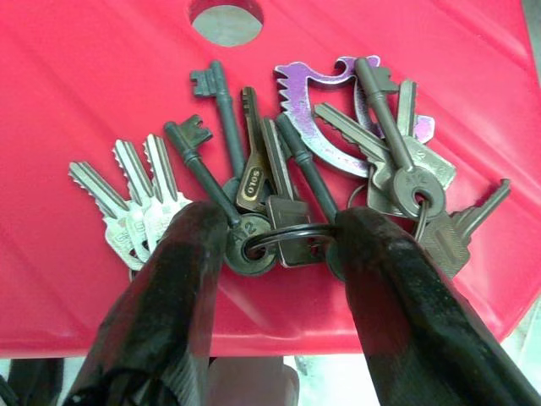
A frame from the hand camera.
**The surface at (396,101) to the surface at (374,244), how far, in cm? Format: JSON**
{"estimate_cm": 8.5}

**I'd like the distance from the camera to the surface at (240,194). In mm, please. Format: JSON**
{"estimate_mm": 121}

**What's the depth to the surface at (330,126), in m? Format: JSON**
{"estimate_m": 0.134}

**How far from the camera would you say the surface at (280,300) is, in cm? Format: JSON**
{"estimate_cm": 11.6}

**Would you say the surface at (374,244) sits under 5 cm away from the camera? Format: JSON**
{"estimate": false}

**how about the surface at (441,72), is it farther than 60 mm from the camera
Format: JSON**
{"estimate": true}

